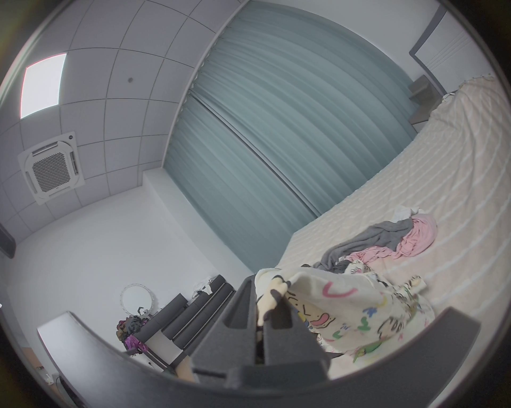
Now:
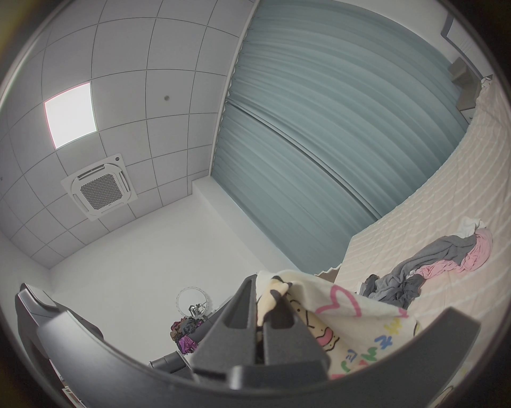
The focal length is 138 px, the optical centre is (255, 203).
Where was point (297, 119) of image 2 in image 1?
[251, 118]
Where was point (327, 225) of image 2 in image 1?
[272, 222]
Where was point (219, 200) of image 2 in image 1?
[169, 194]
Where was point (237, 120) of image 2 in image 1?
[195, 113]
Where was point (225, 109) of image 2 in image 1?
[186, 101]
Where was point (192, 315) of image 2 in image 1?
[138, 314]
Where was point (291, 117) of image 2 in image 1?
[246, 115]
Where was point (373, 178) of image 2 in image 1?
[315, 180]
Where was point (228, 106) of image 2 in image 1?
[190, 98]
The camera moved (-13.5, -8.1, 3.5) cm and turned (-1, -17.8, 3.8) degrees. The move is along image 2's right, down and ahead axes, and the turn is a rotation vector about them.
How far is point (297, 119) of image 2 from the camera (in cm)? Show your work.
In image 1: (251, 118)
Lens distortion: too large to triangulate
Estimated depth ≈ 129.8 cm
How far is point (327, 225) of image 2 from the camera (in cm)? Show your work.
In image 1: (272, 222)
Lens distortion: too large to triangulate
Estimated depth ≈ 157.0 cm
